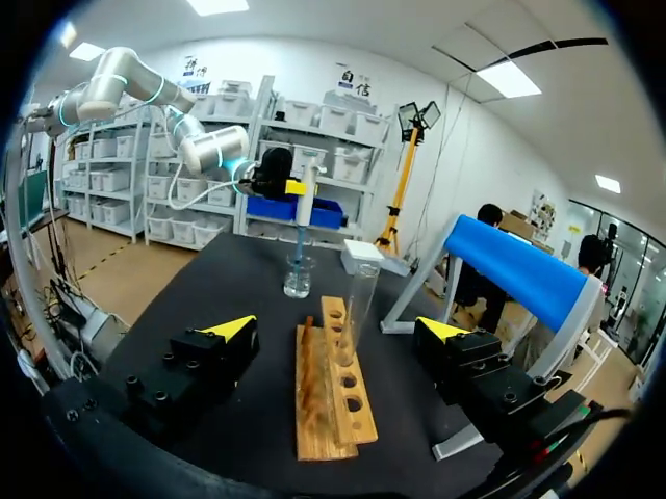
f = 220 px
Note to self: check how much farther the point at (421, 188) is from the camera than the point at (274, 77). Roughly is fine. Write numbers in words. -> one hundred five centimetres
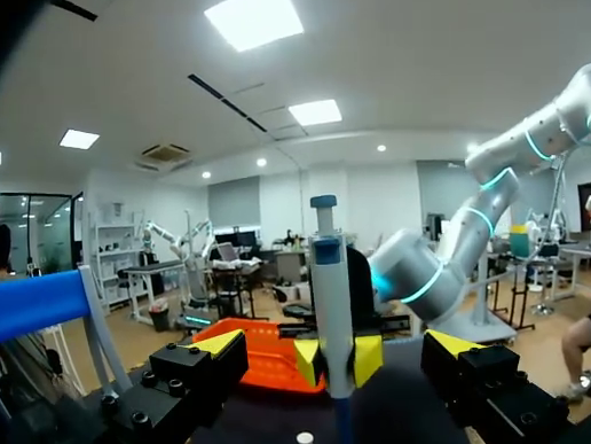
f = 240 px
Note to self: check how much farther the point at (205, 156) is from the camera than the point at (275, 91). Roughly is fine. Write numbers in words. -> one hundred ninety-one centimetres
